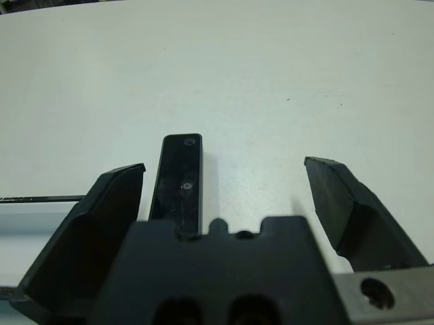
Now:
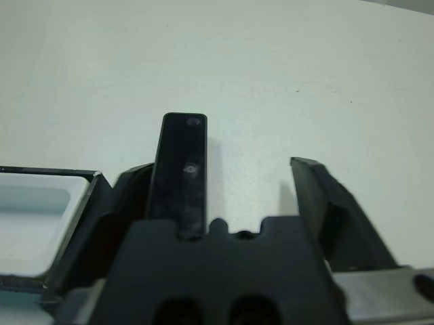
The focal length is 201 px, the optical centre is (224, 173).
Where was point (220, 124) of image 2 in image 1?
[217, 138]
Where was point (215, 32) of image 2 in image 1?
[212, 48]
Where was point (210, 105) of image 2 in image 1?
[207, 120]
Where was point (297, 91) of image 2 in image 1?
[291, 97]
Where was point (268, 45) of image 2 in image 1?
[263, 54]
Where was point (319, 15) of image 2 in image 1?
[315, 16]
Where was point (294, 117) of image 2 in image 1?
[288, 124]
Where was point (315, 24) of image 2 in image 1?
[311, 26]
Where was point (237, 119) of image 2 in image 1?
[233, 132]
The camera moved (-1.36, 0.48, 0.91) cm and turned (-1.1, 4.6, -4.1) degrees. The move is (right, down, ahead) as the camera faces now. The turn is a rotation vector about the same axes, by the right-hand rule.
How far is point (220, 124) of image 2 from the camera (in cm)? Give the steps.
Match in image 1: (217, 138)
Lens distortion: small
Without the rotation = (217, 138) rotated by (1.1, -4.6, 4.1) degrees = (203, 133)
Parallax in x = 203 − 220 = -17 px
Pixels from centre = 203 − 224 = -21 px
Depth = (focal length × move right − pixels from centre × move ahead) / parallax = (201 × (-1.36) − (-21) × 0.91) / (-17) = (-273.36 − (-19.11)) / (-17) = -254.25 / (-17) = 15.0 cm
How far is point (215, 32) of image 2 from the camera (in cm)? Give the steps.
Match in image 1: (212, 48)
Lens distortion: small
Without the rotation = (212, 48) rotated by (1.1, -4.6, 4.1) degrees = (205, 41)
Parallax in x = 205 − 215 = -10 px
Pixels from centre = 205 − 224 = -19 px
Depth = (focal length × move right − pixels from centre × move ahead) / parallax = (201 × (-1.36) − (-19) × 0.91) / (-10) = (-273.36 − (-17.29)) / (-10) = -256.07 / (-10) = 25.6 cm
